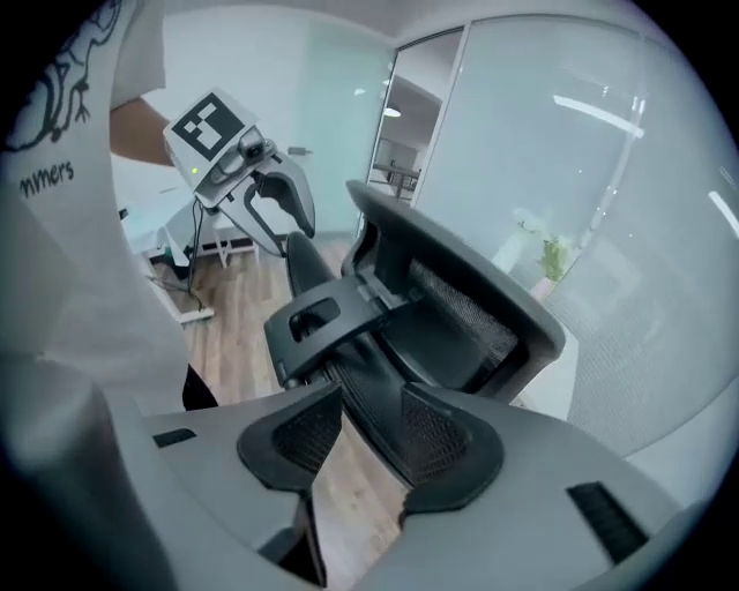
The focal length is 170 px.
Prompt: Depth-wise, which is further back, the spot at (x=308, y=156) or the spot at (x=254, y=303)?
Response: spot at (x=308, y=156)

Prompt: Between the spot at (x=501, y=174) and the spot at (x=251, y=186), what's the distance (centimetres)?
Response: 107.0

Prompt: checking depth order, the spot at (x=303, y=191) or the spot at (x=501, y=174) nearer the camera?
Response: spot at (x=303, y=191)

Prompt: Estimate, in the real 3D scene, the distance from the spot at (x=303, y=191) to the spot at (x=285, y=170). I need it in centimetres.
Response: 3.4

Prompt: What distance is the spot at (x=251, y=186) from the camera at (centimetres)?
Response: 16.7

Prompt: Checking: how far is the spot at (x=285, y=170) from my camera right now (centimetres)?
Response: 17.7

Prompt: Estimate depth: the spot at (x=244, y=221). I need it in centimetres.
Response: 17.1

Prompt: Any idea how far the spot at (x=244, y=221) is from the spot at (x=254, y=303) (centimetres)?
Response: 118.8

